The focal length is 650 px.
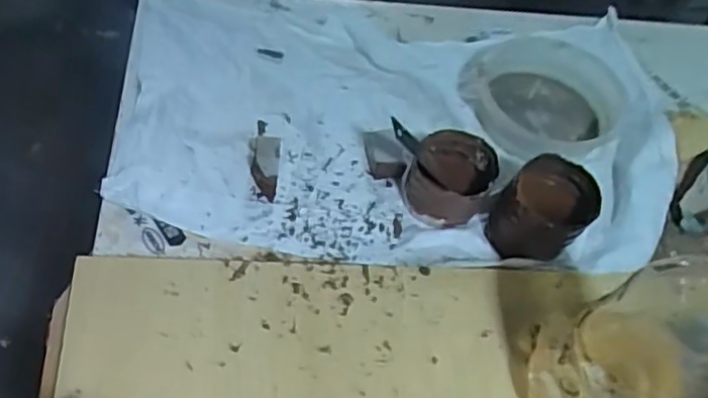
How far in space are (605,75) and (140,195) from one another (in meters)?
0.491

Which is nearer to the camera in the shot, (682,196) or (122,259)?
(122,259)

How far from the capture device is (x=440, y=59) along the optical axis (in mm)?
674

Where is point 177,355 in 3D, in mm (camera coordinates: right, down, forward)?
(-122, 108, 431)

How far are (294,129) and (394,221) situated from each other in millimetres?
120

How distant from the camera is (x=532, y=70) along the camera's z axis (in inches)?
27.05

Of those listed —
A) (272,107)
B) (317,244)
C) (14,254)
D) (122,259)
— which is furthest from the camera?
(14,254)

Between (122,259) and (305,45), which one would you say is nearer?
(122,259)

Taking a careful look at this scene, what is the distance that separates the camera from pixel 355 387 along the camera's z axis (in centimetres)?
44.7

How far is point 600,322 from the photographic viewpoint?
454 millimetres

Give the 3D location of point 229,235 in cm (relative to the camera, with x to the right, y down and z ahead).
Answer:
(-10.0, 3.0, 50.9)

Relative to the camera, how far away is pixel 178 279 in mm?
458

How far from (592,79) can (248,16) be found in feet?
1.167

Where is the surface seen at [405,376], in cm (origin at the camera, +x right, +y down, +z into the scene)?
(3.4, 12.4, 45.7)

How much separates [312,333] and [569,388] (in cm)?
16.7

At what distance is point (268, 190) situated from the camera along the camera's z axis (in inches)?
20.85

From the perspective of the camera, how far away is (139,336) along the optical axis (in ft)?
1.423

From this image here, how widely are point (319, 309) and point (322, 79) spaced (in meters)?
0.238

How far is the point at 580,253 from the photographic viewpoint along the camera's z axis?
564 mm

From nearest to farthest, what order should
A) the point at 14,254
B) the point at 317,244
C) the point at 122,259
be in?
1. the point at 122,259
2. the point at 317,244
3. the point at 14,254

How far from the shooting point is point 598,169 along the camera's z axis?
62.0cm

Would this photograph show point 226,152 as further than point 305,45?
No

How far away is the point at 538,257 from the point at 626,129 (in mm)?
158
